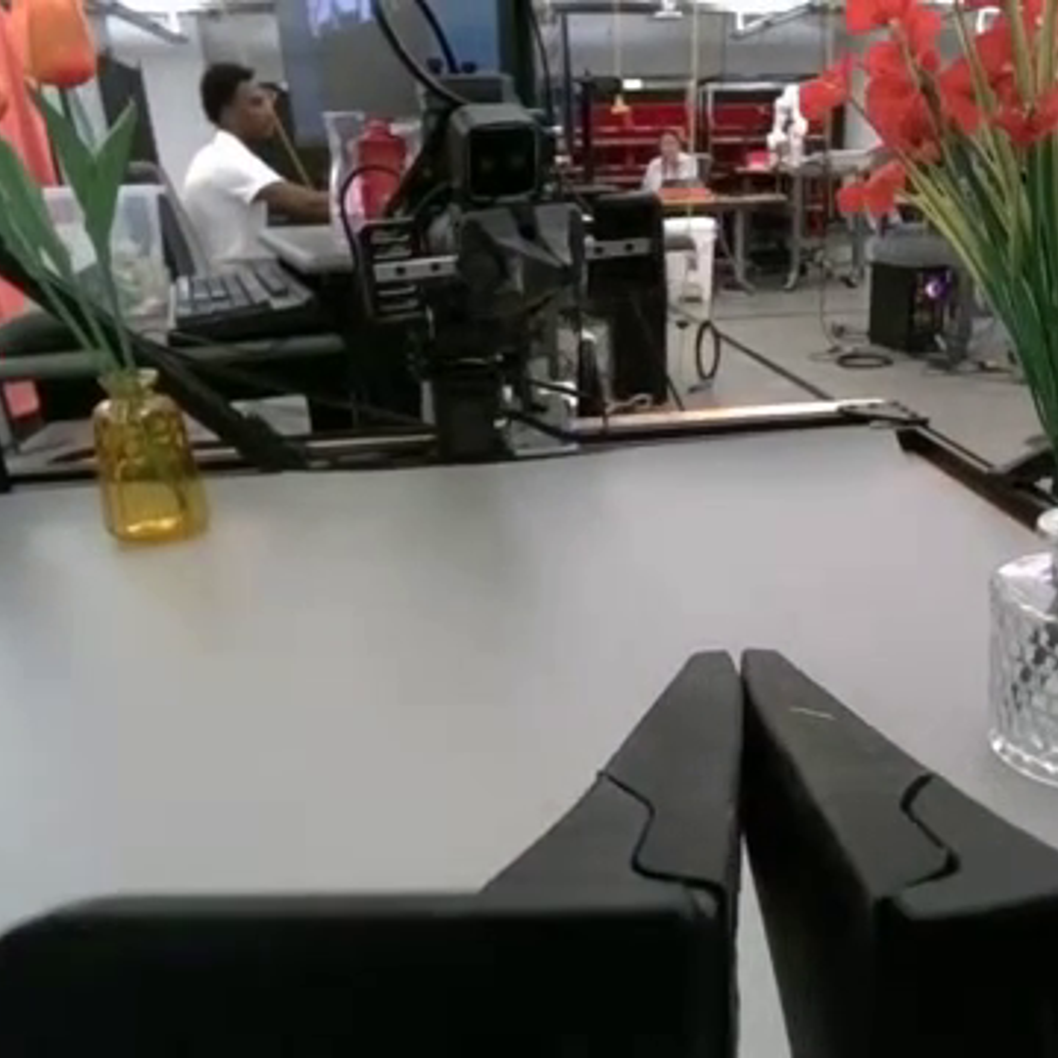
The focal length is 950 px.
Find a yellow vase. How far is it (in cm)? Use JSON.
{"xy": [145, 465], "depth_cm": 64.8}
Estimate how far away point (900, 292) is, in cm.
491.7
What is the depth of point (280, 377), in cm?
109.9
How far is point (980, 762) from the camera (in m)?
0.40
